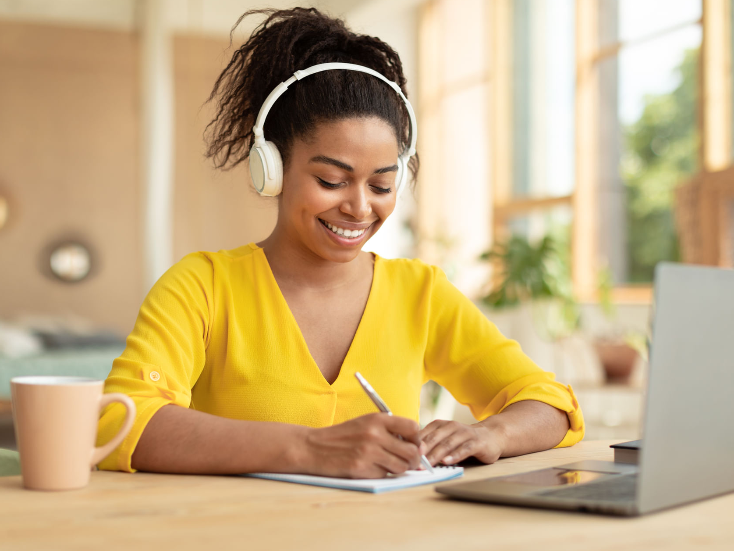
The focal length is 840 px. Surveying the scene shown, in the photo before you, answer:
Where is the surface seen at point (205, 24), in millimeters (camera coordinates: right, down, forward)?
(-1180, -1831, 6177)

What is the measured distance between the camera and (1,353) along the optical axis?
4.39 meters

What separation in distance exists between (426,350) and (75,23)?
5.50 meters

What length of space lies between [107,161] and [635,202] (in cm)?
367

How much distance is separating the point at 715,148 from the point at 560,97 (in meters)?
1.55

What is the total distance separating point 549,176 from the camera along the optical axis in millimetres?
5965

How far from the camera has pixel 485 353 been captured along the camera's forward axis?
1380 mm

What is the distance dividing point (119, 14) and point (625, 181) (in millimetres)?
3753

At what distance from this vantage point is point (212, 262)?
4.49 ft

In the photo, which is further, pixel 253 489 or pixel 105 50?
pixel 105 50

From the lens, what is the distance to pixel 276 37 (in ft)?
4.58

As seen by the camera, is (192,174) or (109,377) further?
(192,174)

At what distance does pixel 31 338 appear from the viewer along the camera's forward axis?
4612 millimetres

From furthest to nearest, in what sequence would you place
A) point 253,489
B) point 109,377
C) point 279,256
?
1. point 279,256
2. point 109,377
3. point 253,489

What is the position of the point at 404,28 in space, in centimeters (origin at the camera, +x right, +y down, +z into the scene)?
(33, -216, 739)

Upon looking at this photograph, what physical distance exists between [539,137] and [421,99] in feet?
5.45

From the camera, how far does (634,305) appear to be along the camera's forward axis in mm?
4982

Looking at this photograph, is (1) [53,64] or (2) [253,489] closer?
(2) [253,489]

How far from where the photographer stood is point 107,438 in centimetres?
105

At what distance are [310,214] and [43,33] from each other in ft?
17.7

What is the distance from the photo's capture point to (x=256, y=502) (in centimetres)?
82

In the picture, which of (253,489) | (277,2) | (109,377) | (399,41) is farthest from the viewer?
(399,41)

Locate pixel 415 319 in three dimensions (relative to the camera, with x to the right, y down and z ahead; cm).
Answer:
(8, 7, 144)
